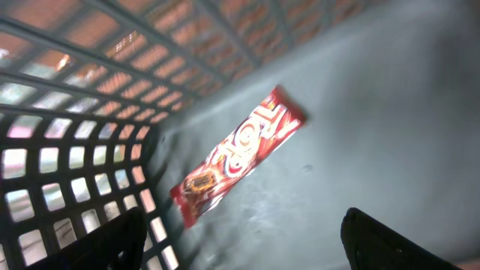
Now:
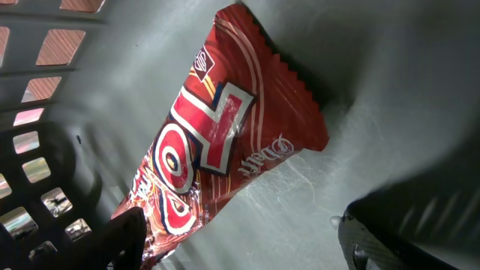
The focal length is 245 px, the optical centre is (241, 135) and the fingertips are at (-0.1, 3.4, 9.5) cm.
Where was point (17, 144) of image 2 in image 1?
[139, 133]
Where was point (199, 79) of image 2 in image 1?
[268, 102]
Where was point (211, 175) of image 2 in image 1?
[264, 139]
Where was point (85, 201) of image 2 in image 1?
[150, 180]
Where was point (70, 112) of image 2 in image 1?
[172, 123]
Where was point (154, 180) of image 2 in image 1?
[227, 149]
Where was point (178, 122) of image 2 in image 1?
[254, 117]
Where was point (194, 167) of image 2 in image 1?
[258, 135]
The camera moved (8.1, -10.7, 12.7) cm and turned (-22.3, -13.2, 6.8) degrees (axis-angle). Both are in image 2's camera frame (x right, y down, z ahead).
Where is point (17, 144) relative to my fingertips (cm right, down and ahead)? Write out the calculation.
In image 1: (139, 133)
Lens distortion: small
With the camera's turn undone = (139, 133) rotated by (22.3, 13.2, -6.8) degrees = (191, 45)
Disparity in x = 191 − 17 = 174 px
Pixels from centre = 191 − 241 = -50 px
Depth = (focal length × move right − pixels from centre × move ahead) ÷ disparity = (245 × 8.1 − (-50) × 12.7) ÷ 174 = (1984.5 − (-635)) ÷ 174 = 2619.5 ÷ 174 = 15.1 cm
Right of the camera ≈ -14.0 cm
Down from the camera ≈ 0.6 cm
Offset = (right, down, depth) − fingertips = (-14.0, 0.6, 15.1) − (-0.1, 3.4, 9.5) = (-13.9, -2.8, 5.6) cm
Would closing now pinch that exact spot? no
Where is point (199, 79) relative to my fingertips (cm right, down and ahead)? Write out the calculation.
In image 1: (268, 102)
Lens distortion: small
With the camera's turn undone = (268, 102) rotated by (22.3, 13.2, -6.8) degrees = (326, -20)
Disparity in x = 326 − 199 = 127 px
Pixels from centre = 326 − 241 = 85 px
Depth = (focal length × move right − pixels from centre × move ahead) ÷ disparity = (245 × 8.1 − 85 × 12.7) ÷ 127 = (1984.5 − 1079.5) ÷ 127 = 905 ÷ 127 = 7.1 cm
Right of the camera = (x − centre x) × depth ÷ focal length = (199 − 241) × 7.1 ÷ 245 = -1.2 cm
Down from the camera = (y − centre y) × depth ÷ focal length = (79 − 135) × 7.1 ÷ 245 = -1.6 cm
Offset = (right, down, depth) − fingertips = (-1.2, -1.6, 7.1) − (-0.1, 3.4, 9.5) = (-1.1, -5.0, -2.4) cm
Would closing now pinch that exact spot? no
